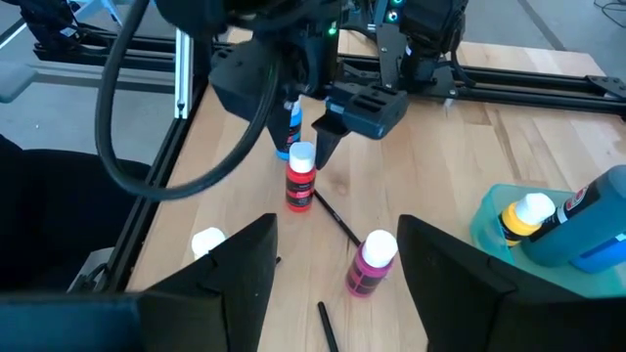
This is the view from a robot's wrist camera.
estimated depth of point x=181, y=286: 5.9 cm.
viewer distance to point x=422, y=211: 40.7 cm.
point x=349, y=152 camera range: 46.0 cm.
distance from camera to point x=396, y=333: 31.8 cm.
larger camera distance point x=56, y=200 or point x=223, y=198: Point x=56, y=200.
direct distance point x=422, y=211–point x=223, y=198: 25.4 cm.
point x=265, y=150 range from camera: 45.1 cm.
